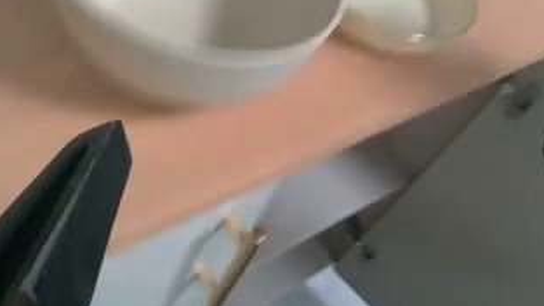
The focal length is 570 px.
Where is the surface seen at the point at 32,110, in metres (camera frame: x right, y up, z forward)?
(-0.106, 0.019, 0.253)

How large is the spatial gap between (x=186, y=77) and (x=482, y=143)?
0.543 meters

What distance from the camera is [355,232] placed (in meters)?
0.930

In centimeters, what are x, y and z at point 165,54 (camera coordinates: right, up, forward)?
(-4.0, 3.7, 21.8)

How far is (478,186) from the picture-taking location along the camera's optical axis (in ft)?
2.354

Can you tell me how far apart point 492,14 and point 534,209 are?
330 millimetres

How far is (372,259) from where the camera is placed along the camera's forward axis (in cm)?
93.0

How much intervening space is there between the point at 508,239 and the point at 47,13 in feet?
2.074

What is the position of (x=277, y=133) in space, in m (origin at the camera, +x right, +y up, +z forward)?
(0.003, 0.010, 0.298)

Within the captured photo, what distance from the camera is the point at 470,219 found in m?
0.751

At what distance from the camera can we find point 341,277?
1.015m

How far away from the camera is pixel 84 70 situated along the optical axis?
10.81 inches

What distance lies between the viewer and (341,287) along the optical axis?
43.21 inches

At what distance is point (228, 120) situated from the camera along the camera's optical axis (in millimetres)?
289

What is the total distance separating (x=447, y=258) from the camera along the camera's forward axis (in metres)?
0.812
